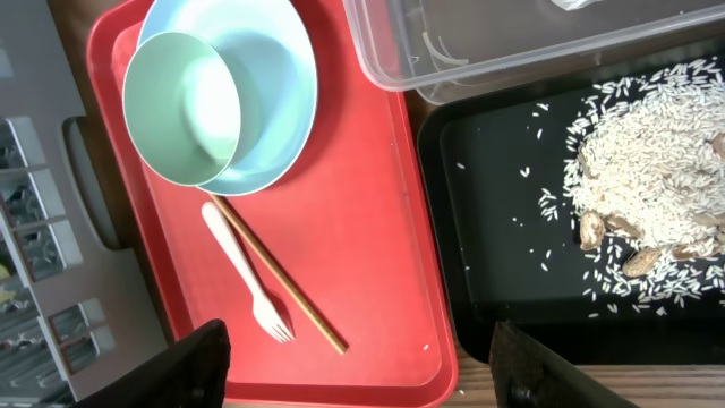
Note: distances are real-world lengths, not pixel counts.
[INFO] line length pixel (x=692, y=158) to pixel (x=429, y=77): 18.0 cm
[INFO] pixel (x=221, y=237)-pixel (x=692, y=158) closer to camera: pixel (x=692, y=158)
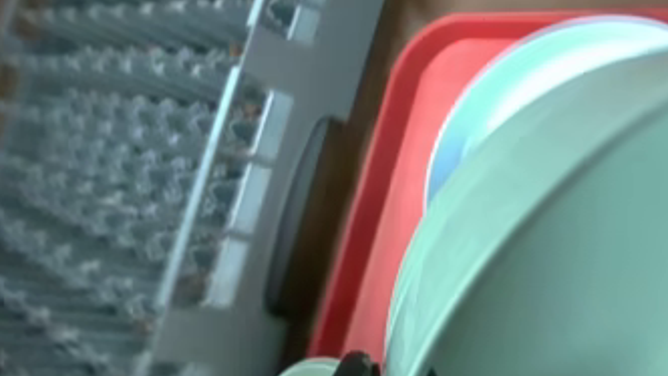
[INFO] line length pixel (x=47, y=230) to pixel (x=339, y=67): 40.2 cm
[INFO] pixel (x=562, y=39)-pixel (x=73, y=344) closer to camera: pixel (x=562, y=39)
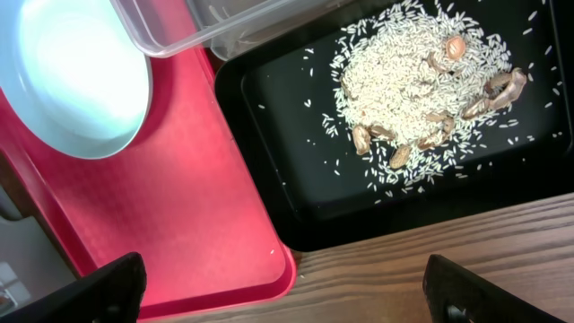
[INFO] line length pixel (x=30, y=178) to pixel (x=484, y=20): 51.3 cm
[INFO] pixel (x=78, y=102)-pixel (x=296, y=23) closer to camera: pixel (x=296, y=23)
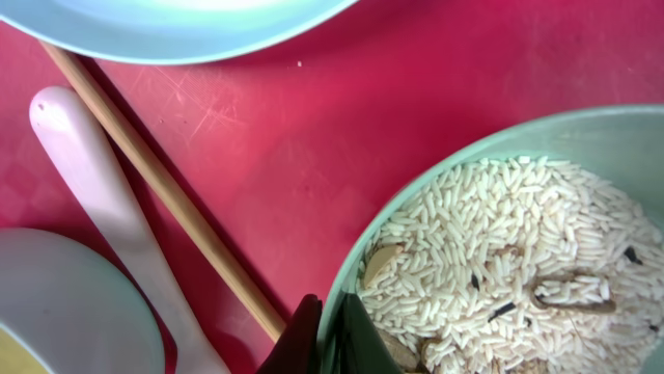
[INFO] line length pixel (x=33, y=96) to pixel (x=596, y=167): 18.1 cm
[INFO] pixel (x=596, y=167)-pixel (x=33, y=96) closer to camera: pixel (x=596, y=167)
